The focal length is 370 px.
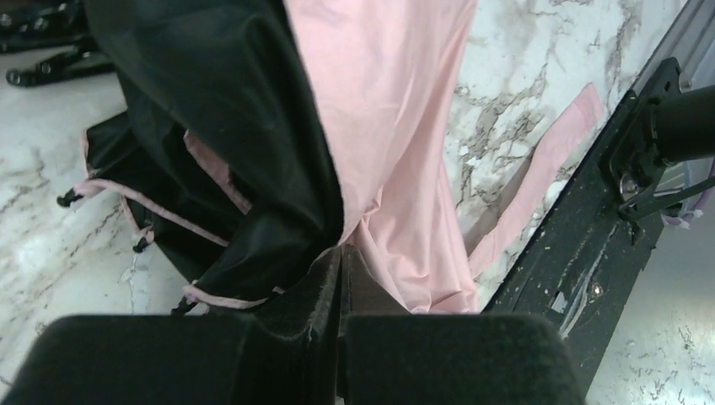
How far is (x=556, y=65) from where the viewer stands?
284 mm

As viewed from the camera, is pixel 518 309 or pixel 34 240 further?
pixel 518 309

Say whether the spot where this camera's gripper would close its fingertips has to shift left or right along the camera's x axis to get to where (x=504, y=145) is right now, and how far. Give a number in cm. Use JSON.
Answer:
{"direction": "right", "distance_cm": 10.4}

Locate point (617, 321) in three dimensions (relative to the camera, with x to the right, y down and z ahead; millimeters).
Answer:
(217, 97, 305)

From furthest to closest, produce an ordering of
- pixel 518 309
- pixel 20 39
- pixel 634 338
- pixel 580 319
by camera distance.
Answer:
pixel 634 338
pixel 580 319
pixel 518 309
pixel 20 39

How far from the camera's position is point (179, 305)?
13.9 centimetres

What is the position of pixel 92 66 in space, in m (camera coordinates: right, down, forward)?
(-0.097, -0.051, 0.130)

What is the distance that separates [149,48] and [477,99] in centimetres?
20.0

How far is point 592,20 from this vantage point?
316mm

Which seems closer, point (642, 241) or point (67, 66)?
point (67, 66)

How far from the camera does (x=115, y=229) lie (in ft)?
0.43

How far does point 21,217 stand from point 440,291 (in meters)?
0.17

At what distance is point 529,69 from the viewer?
265 mm

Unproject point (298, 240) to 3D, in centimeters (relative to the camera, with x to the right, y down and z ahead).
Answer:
(-1.7, 0.9, 9.9)

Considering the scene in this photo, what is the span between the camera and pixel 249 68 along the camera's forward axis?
0.08 m

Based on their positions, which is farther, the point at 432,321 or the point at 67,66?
the point at 67,66

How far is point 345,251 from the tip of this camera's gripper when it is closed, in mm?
16

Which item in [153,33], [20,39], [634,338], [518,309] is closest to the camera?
[153,33]

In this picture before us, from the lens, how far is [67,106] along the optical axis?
0.413 feet

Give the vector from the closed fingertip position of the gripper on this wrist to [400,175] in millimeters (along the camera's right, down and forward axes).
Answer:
(24, -33, 10)

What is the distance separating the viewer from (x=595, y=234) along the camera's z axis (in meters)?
0.30

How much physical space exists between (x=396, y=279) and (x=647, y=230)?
307mm

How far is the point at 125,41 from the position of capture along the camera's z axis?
77 mm

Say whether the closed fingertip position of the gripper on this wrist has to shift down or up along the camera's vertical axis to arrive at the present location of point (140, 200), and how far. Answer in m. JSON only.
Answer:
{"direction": "up", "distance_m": 0.021}

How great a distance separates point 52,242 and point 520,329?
0.15 m

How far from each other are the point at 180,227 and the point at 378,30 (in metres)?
0.09

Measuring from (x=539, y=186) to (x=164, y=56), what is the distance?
0.823 feet
